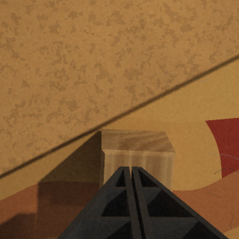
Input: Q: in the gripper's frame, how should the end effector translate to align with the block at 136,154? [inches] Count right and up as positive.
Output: [0.1, 0.3]
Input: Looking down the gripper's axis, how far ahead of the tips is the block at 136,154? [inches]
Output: 0.5
